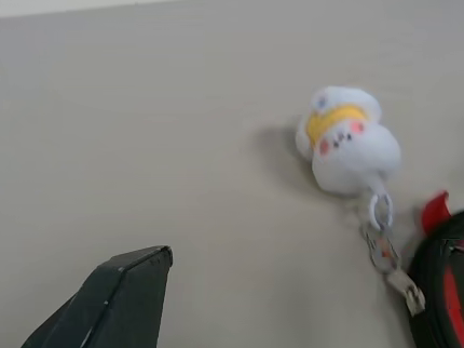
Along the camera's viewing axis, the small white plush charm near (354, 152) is 22 cm out.
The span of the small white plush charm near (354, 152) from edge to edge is 6 cm.
